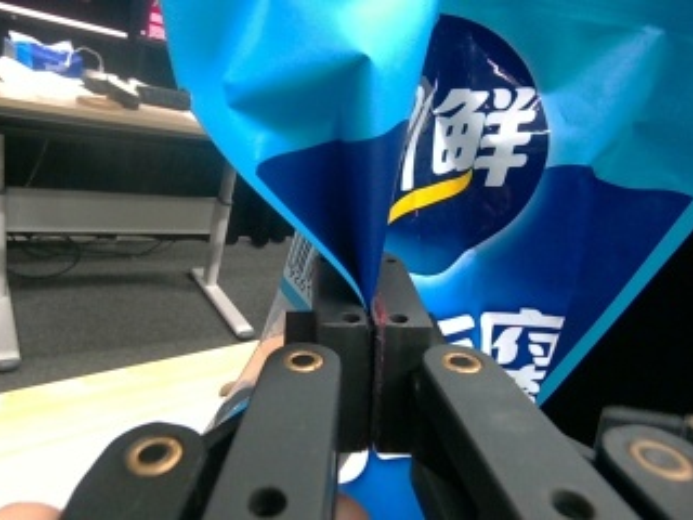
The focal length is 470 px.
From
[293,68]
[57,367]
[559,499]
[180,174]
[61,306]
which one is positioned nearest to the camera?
[559,499]

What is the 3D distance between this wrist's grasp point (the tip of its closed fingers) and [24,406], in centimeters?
43.9

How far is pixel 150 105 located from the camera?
126.4 centimetres

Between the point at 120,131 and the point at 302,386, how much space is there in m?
1.123

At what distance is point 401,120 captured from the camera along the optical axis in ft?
0.260

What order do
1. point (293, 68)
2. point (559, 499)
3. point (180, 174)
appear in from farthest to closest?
point (180, 174)
point (293, 68)
point (559, 499)

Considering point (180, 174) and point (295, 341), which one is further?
point (180, 174)

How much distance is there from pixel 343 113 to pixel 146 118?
1.192 metres

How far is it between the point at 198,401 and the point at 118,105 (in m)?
0.930

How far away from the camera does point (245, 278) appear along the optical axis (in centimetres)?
205.9

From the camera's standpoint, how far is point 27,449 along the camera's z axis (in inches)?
14.38

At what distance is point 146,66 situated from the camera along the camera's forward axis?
5.282 ft

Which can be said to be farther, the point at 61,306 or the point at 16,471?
the point at 61,306

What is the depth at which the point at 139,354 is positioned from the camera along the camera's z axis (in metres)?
1.423

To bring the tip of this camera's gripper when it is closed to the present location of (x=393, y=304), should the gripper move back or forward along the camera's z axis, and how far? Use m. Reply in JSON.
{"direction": "back", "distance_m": 0.025}

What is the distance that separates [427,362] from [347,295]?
0.023 meters

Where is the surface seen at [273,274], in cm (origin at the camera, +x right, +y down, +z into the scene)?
(-34.4, 6.6, 219.4)

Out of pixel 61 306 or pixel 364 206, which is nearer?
pixel 364 206

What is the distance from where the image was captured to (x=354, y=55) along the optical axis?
0.073 m

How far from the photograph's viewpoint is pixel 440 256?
15.4cm

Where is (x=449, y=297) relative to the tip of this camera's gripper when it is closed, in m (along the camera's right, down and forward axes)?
(0.032, 0.005, 0.040)

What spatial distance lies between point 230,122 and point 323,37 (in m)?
0.020

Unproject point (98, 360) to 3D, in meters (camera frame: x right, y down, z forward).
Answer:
(-0.740, 0.301, 1.342)

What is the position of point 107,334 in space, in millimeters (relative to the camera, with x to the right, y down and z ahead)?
(-772, 241, 1455)

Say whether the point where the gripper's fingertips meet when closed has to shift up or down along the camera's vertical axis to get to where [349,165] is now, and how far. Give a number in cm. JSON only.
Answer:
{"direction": "up", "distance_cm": 2.4}

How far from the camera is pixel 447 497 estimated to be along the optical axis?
6.9 cm
